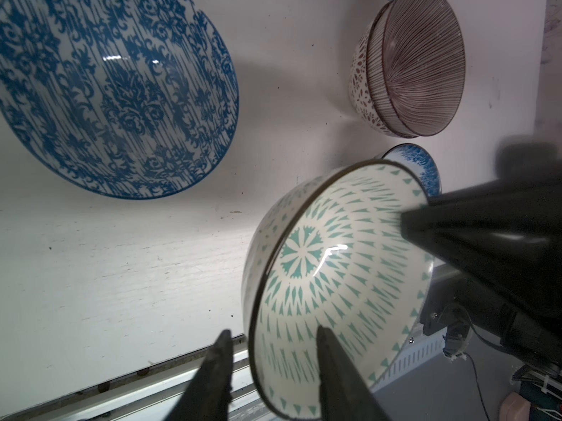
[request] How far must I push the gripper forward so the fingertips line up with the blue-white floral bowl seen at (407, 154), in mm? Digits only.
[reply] 179
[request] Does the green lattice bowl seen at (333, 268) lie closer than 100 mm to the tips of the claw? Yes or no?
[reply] Yes.
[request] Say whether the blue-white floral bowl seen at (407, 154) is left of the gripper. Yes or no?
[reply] No.
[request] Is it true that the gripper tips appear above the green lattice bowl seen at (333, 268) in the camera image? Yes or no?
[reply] No.
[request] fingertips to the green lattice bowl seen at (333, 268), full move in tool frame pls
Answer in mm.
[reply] right: 37, down: 21 and forward: 64
